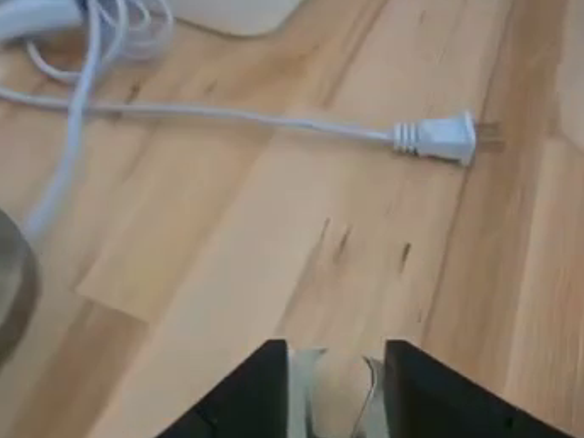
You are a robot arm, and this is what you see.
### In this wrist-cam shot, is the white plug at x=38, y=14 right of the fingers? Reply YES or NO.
NO

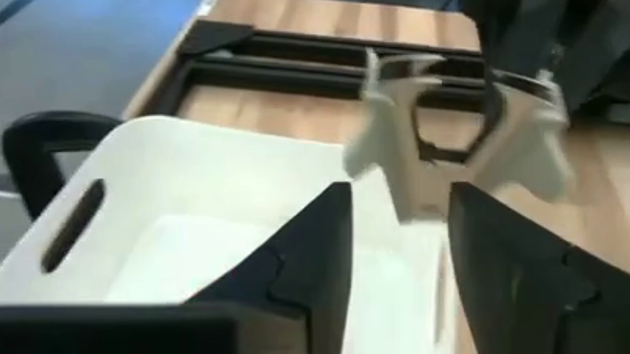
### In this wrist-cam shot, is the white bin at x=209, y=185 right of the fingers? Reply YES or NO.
NO

